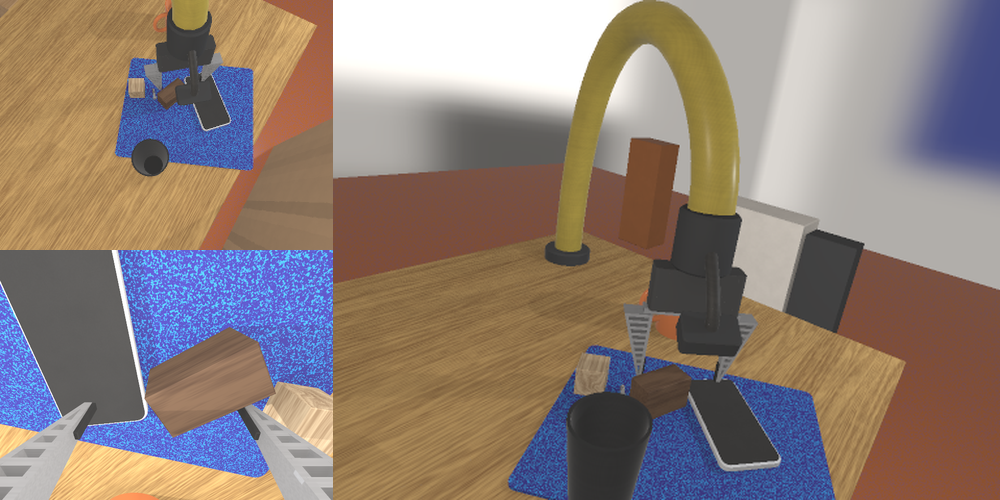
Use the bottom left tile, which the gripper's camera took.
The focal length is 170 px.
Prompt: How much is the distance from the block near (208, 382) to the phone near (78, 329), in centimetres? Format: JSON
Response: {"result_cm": 8.7}

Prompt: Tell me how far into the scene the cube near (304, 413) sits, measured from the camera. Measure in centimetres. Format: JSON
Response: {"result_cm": 11.0}

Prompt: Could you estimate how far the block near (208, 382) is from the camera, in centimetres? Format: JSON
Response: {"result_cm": 9.0}

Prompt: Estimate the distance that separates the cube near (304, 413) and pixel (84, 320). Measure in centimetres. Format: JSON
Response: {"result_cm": 15.0}

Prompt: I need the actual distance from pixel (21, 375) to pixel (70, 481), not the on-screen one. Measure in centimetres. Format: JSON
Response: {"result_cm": 12.9}

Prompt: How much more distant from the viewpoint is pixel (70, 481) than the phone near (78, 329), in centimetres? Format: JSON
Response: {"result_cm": 8.0}

